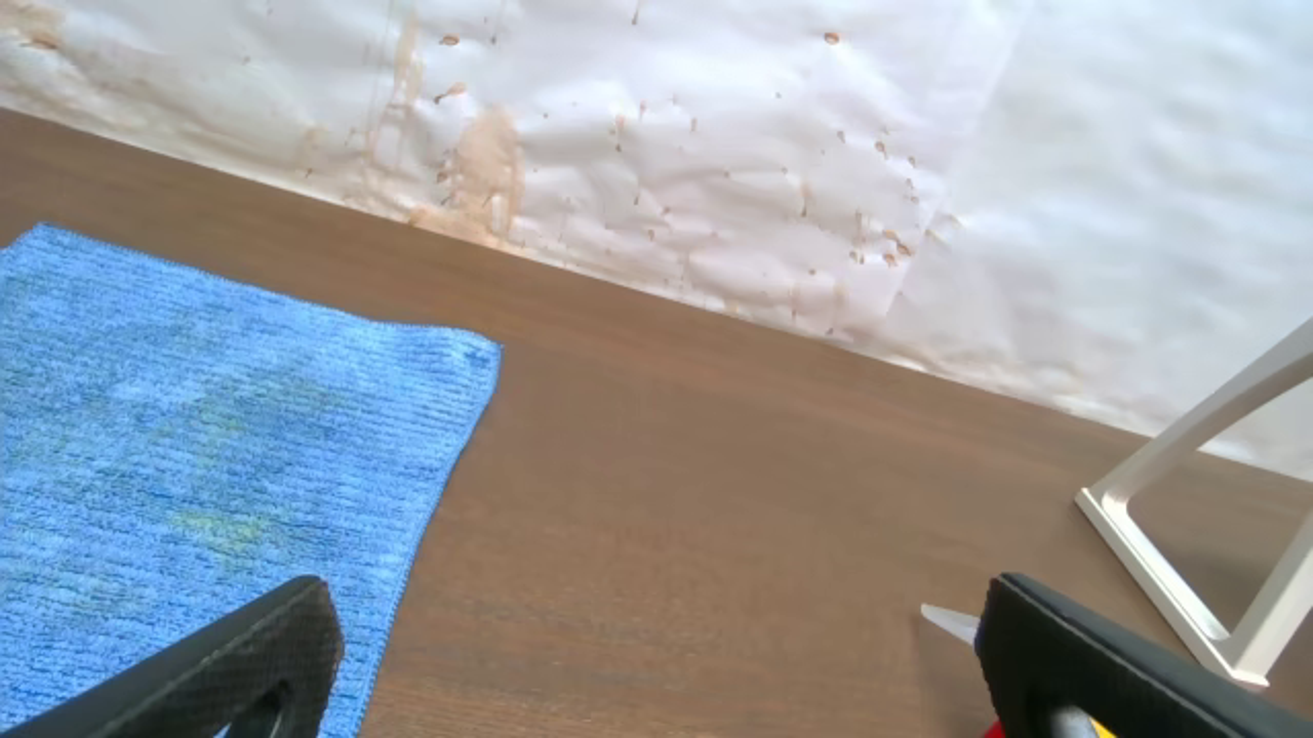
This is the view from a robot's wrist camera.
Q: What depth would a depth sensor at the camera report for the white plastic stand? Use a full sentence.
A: The camera sees the white plastic stand at a depth of 384 millimetres.
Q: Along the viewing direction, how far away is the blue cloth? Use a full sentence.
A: The blue cloth lies at roughly 310 millimetres from the camera.
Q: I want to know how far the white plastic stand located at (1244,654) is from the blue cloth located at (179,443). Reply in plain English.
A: Straight-line distance, the white plastic stand located at (1244,654) to the blue cloth located at (179,443): 587 millimetres.
